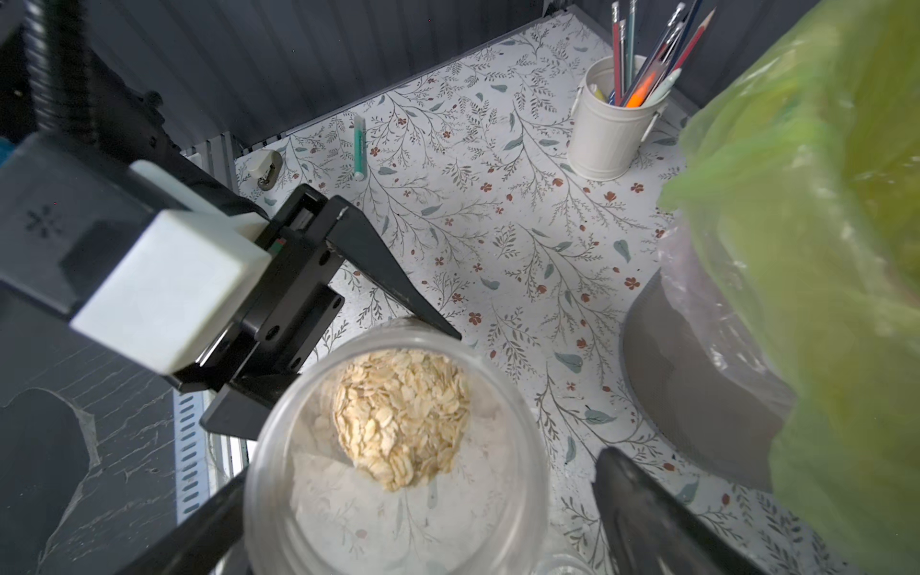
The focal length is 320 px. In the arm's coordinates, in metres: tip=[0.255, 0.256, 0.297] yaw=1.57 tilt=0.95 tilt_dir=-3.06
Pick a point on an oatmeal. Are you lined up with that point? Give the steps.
Oatmeal: at (403, 413)
Where the gripper would land, going straight down: (456, 465)
Gap right in the image ≈ -0.020 m
Gap up in the image ≈ 0.016 m
Image right, in the arm's axes = (cos(yaw), sin(yaw)) = (cos(1.57), sin(1.57)) = (0.001, 1.000)
Image up, in the arm's axes = (-sin(yaw), cos(yaw)) = (-1.000, 0.001)
Move = gap right × image right + gap up × image up = -0.020 × (0.001, 1.000) + 0.016 × (-1.000, 0.001) = (-0.016, -0.020) m
Goal = tip + move = (0.255, 0.256) + (-0.016, -0.020) = (0.239, 0.236) m
Length of the move = √((-0.016)² + (-0.020)²) = 0.026 m
Lined up (within 0.02 m)? 0.026 ≥ 0.02, so no
